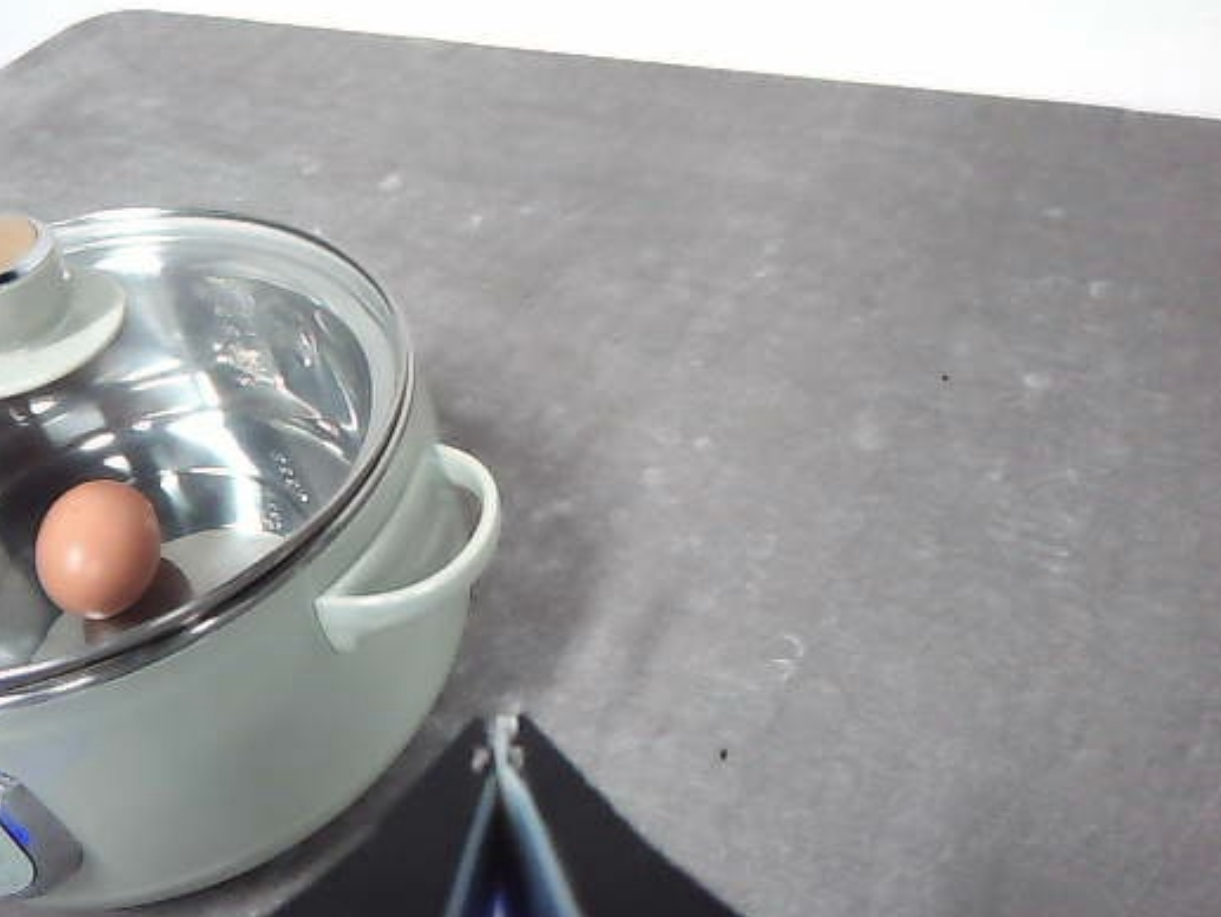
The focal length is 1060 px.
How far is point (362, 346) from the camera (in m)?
0.370
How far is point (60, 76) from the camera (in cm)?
87.9
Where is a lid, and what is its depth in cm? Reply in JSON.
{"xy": [227, 376], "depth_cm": 43.4}
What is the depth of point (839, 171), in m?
0.645
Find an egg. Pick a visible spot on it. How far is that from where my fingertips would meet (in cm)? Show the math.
Where the fingertips would meet: pixel (499, 743), depth ≈ 13.4 cm
Egg: pixel (100, 535), depth ≈ 38.0 cm
Ahead = object depth - fingertip depth = 38.0 - 13.4 = 24.6 cm
Right of the fingertips ≈ -14.2 cm
Down from the fingertips ≈ -2.7 cm
Distance = √(ahead² + right² + down²) = √(24.6² + (-14.2)² + (-2.7)²) = 28.5 cm
